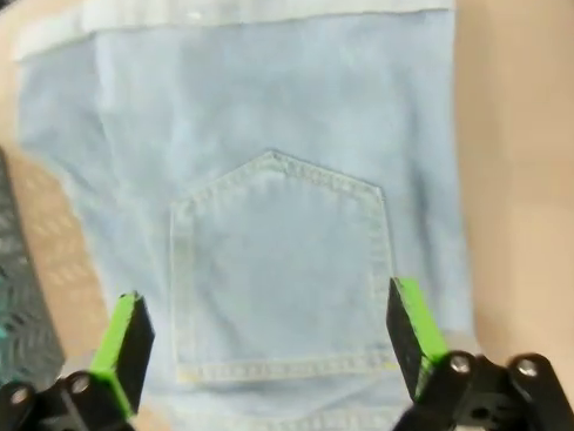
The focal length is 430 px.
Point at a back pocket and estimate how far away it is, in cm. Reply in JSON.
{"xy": [281, 254], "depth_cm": 22.6}
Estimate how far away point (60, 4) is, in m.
0.26
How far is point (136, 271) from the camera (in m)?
0.24
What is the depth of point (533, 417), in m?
0.07
